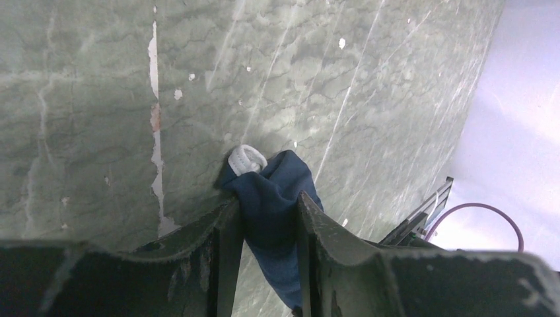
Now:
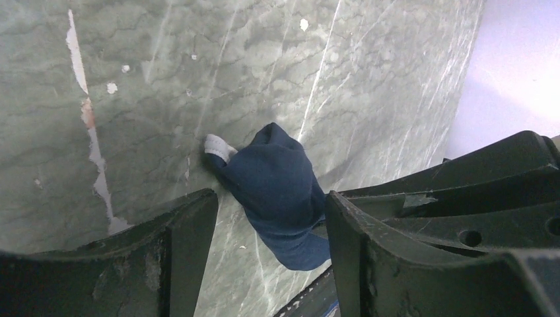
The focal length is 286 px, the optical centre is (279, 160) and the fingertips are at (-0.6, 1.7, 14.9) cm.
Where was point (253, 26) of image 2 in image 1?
[300, 43]
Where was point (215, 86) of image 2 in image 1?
[263, 97]
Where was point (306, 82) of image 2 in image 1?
[338, 97]
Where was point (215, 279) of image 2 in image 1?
[241, 283]
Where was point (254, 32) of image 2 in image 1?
[300, 48]
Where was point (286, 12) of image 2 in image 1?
[329, 31]
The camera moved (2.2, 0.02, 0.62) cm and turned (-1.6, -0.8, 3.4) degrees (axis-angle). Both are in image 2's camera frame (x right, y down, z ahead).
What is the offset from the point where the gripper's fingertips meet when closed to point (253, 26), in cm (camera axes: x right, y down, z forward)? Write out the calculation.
Same point in image 1: (300, 43)
Lens distortion: small
Without the rotation = (300, 43) rotated by (1.6, 0.8, -3.4) degrees = (297, 32)
Shift in x = 297 - 253 = 44 px
Pixels from centre = 297 - 279 = 18 px
Depth = (focal length * move right - pixels from centre * move ahead) / shift = (286 * 2.2 - 18 * 0.62) / 44 = (629.2 - 11.16) / 44 = 618.04 / 44 = 14.0 cm
Right of the camera = (x - centre x) * depth / focal length = (253 - 279) * 14.0 / 286 = -1.3 cm
Down from the camera = (y - centre y) * depth / focal length = (26 - 160) * 14.0 / 286 = -6.6 cm
From the fingertips = (right, down, depth) - fingertips = (-1.3, -6.6, 14.0) - (-0.6, 1.7, 14.9) = (-0.7, -8.3, -0.9) cm
Between the fingers? no
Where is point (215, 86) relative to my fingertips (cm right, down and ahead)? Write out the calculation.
Same point in image 1: (263, 97)
Lens distortion: small
Without the rotation = (263, 97) rotated by (1.6, 0.8, -3.4) degrees = (263, 90)
Shift in x = 263 - 215 = 48 px
Pixels from centre = 263 - 279 = -16 px
Depth = (focal length * move right - pixels from centre * move ahead) / shift = (286 * 2.2 - (-16) * 0.62) / 48 = (629.2 - (-9.92)) / 48 = 639.12 / 48 = 13.3 cm
Right of the camera = (x - centre x) * depth / focal length = (215 - 279) * 13.3 / 286 = -3.0 cm
Down from the camera = (y - centre y) * depth / focal length = (86 - 160) * 13.3 / 286 = -3.4 cm
From the fingertips = (right, down, depth) - fingertips = (-3.0, -3.4, 13.3) - (-0.6, 1.7, 14.9) = (-2.4, -5.1, -1.6) cm
Between the fingers? no
